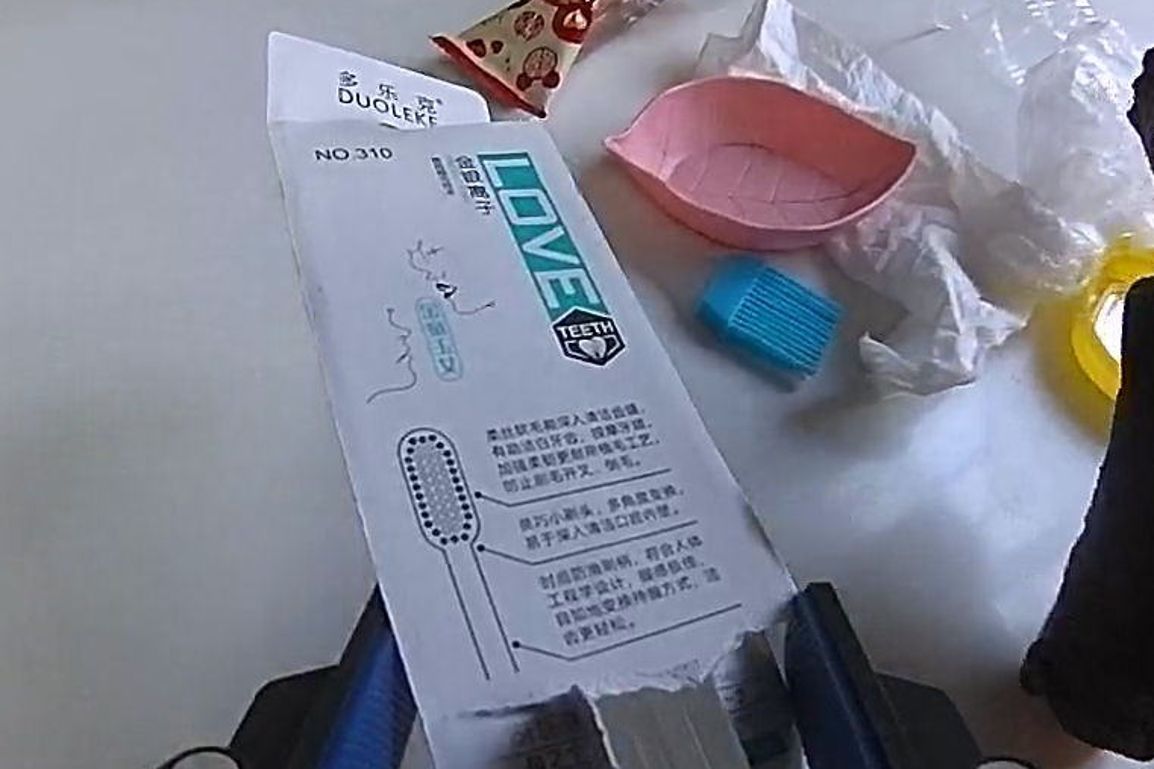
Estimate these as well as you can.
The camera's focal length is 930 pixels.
(1) Would lifting the pink leaf-shaped dish at (758, 155) straight up in the picture leave it on the left side of the image?
(A) yes
(B) no
Solution: B
(2) Looking at this photo's reflection in a mirror, which side of the picture is the pink leaf-shaped dish at (758, 155) on, left or right?
(A) left
(B) right
Solution: A
